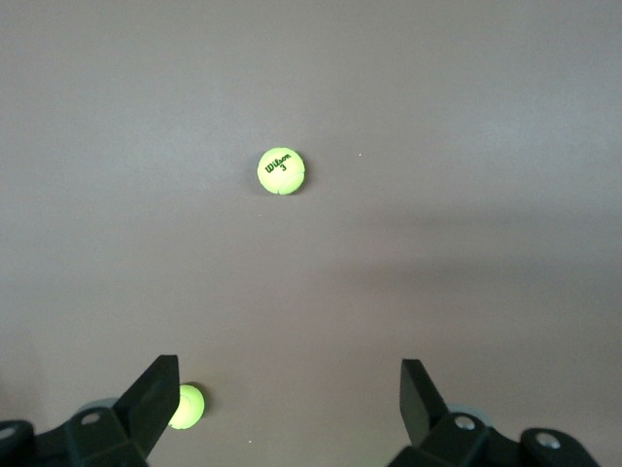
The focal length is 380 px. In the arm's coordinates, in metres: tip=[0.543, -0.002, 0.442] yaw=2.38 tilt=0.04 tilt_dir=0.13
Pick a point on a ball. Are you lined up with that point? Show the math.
Ball: pixel (282, 165)
Where the gripper would land: (314, 244)
Gap right in the image ≈ -0.041 m
Gap up in the image ≈ 0.121 m
Image right, in the arm's axes = (cos(yaw), sin(yaw)) = (cos(2.38), sin(2.38)) = (-0.724, 0.690)
Image up, in the arm's axes = (-sin(yaw), cos(yaw)) = (-0.690, -0.724)
Move = gap right × image right + gap up × image up = -0.041 × (-0.724, 0.690) + 0.121 × (-0.690, -0.724) = (-0.054, -0.116) m
New position = tip + move = (0.543, -0.002) + (-0.054, -0.116) = (0.489, -0.118) m
Length of the move = √((-0.054)² + (-0.116)²) = 0.128 m
Lined up (within 0.02 m)? 0.128 ≥ 0.02, so no
